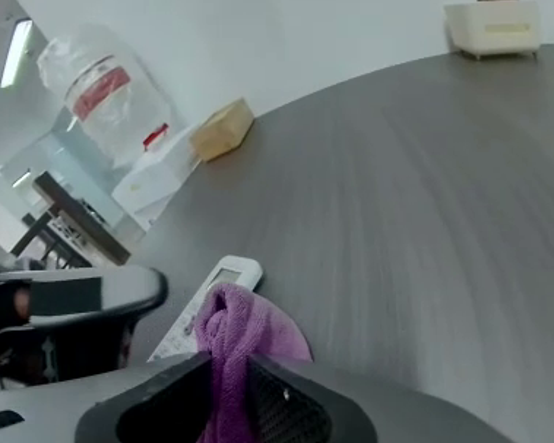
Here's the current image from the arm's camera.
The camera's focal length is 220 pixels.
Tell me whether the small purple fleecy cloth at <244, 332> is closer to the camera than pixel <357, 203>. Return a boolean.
true
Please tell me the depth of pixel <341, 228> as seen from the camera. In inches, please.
Depth: 7.9 inches.
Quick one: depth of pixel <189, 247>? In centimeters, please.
It's about 28.5 centimeters away.
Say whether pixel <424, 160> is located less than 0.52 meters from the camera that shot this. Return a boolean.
true
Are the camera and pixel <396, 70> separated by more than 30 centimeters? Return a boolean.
true
